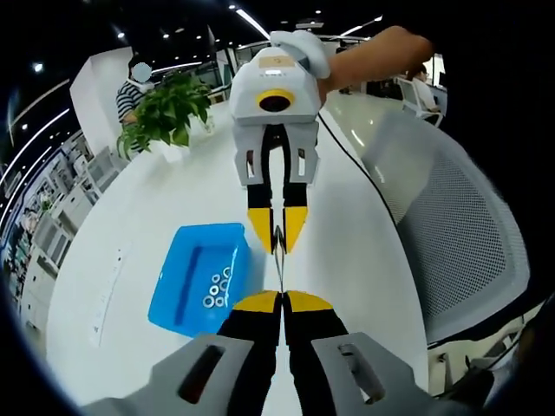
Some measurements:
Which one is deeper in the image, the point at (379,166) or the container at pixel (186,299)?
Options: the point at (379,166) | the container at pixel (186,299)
the point at (379,166)
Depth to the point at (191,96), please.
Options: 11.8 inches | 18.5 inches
18.5 inches
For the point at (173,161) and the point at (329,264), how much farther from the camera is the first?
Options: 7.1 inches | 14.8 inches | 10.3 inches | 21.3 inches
14.8 inches
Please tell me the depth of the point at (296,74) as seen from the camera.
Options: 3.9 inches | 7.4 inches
3.9 inches
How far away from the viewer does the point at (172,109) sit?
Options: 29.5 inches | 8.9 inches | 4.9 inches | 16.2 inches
16.2 inches
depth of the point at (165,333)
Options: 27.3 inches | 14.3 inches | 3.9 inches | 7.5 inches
7.5 inches
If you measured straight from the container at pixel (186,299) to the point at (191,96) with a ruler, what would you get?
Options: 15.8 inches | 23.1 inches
23.1 inches
